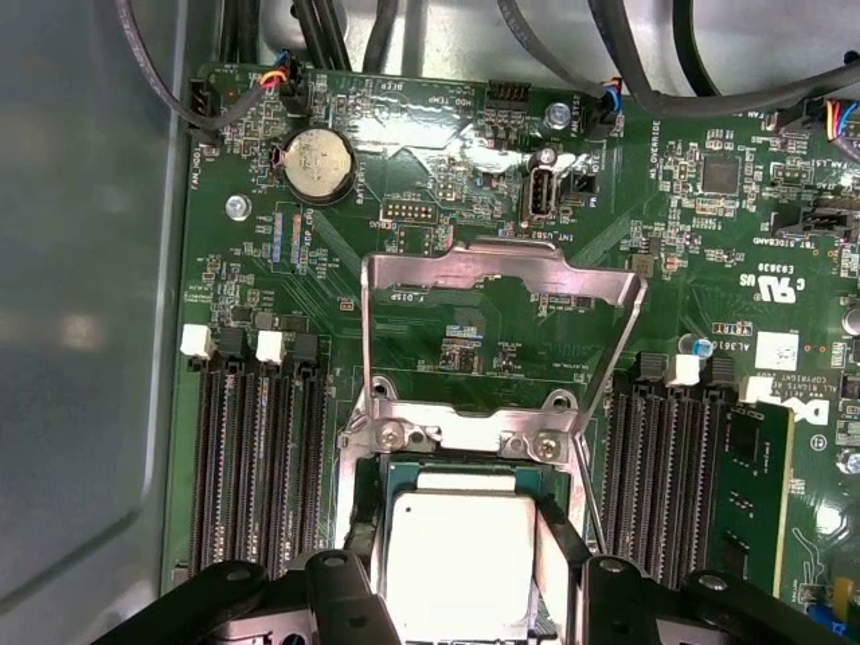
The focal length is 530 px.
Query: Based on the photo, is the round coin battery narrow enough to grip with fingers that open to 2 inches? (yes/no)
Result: yes
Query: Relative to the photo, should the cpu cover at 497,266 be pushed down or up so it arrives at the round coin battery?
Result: up
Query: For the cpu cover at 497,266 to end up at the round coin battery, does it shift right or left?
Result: left
